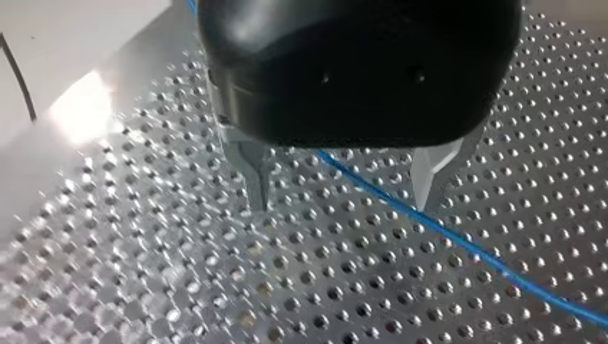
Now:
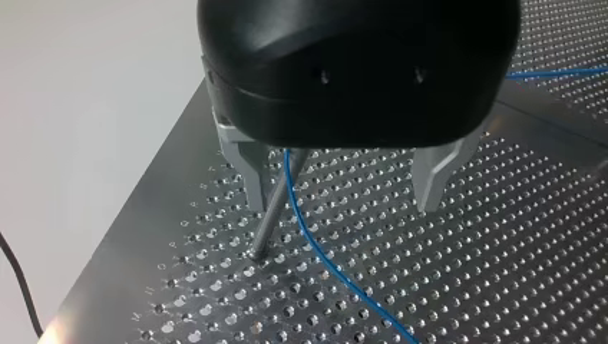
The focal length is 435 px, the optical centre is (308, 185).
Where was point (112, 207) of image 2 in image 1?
[112, 48]
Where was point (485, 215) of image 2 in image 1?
[532, 105]
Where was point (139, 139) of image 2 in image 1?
out of view
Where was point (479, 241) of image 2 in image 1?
[513, 129]
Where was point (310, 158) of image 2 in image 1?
hidden
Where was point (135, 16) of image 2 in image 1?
out of view
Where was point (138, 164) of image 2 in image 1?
[147, 17]
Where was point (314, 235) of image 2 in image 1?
hidden
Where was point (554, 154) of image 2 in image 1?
out of view
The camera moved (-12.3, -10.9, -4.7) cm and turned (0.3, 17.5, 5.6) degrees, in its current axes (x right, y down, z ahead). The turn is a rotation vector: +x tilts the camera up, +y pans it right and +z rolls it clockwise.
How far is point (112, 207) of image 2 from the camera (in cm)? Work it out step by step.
Same point in image 1: (112, 48)
Lens distortion: small
With the camera's turn undone = (112, 48) rotated by (-0.3, -17.5, -5.6) degrees = (-96, 51)
Shift in x = -96 - 112 = -208 px
Pixels from centre = -96 - 308 = -404 px
Depth = (focal length * move right - pixels from centre * move ahead) / shift = (435 * (-12.3) - (-404) * (-4.7)) / (-208) = (-5350.5 - 1898.8) / (-208) = -7249.3 / (-208) = 34.9 cm
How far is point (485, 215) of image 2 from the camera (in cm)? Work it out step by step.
Same point in image 1: (532, 105)
Lens distortion: small
With the camera's turn undone = (532, 105) rotated by (-0.3, -17.5, -5.6) degrees = (375, 102)
Shift in y = 102 - 215 = -113 px
Pixels from centre = 102 - 185 = -83 px
Depth = (focal length * move down - pixels from centre * move ahead) / shift = (435 * (-10.9) - (-83) * (-4.7)) / (-113) = (-4741.5 - 390.1) / (-113) = -5131.6 / (-113) = 45.4 cm
